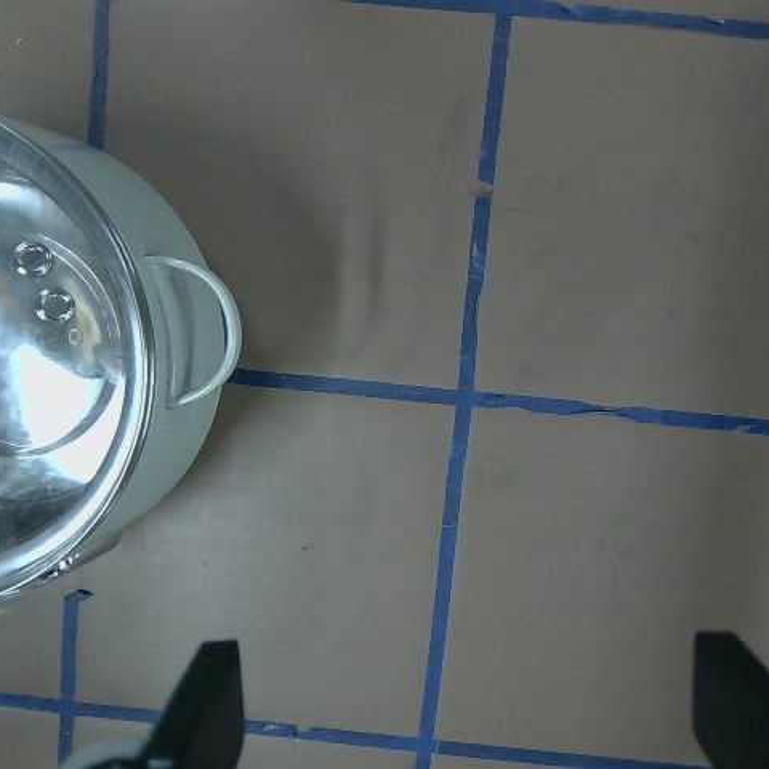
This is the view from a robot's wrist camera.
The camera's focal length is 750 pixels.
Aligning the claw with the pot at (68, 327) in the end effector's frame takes 21.1 cm left and 6.0 cm up.
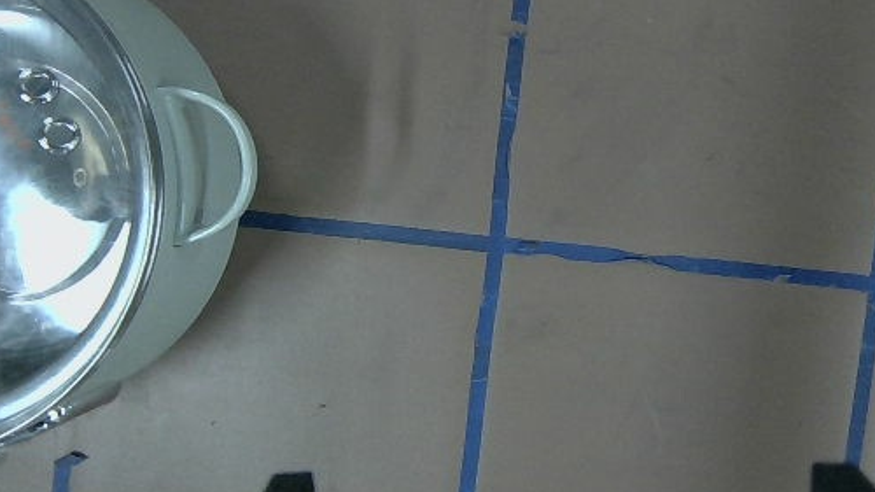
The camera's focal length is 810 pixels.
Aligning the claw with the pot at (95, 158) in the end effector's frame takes 23.3 cm left and 4.4 cm up.
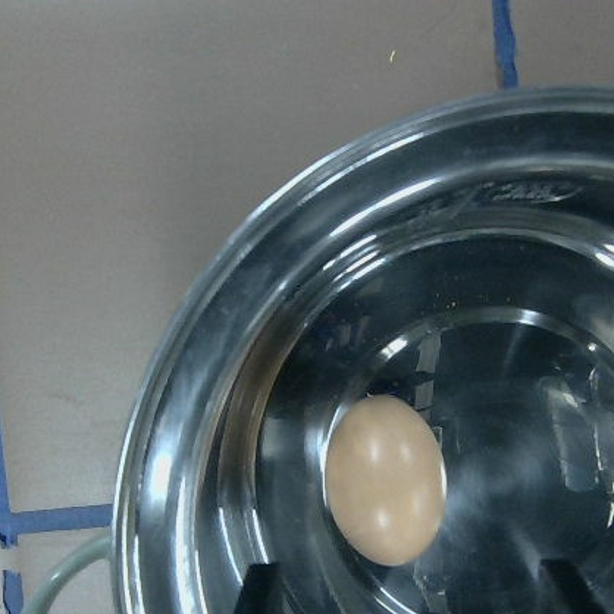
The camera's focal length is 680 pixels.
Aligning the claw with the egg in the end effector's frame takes 0.2 cm left and 0.6 cm up.
